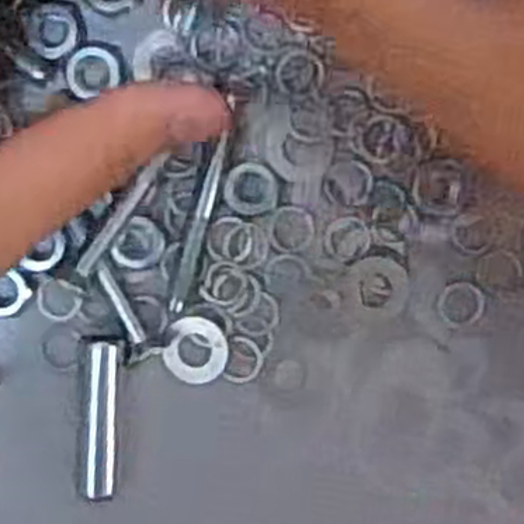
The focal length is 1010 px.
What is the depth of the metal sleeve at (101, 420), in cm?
24.4
